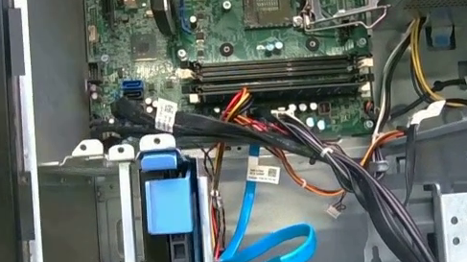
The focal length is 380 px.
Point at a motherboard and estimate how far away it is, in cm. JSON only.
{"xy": [194, 23], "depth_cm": 32.3}
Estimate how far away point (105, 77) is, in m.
0.328
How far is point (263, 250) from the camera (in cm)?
23.1
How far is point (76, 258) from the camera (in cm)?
27.6
